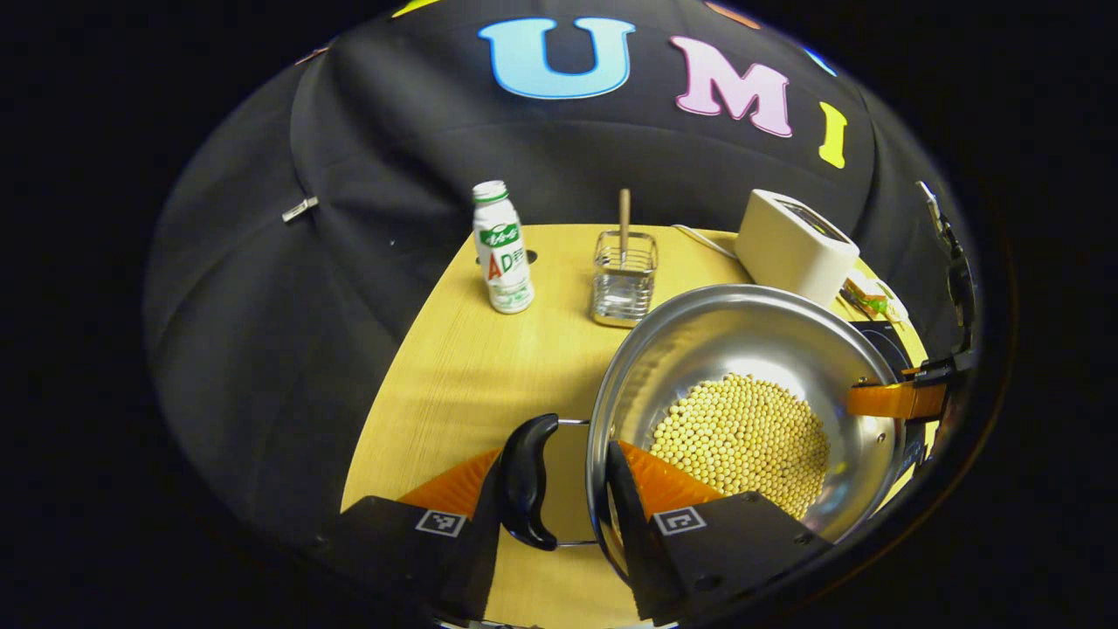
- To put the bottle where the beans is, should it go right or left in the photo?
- right
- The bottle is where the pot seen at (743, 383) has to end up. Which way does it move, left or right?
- left
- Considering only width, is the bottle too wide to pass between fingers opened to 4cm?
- yep
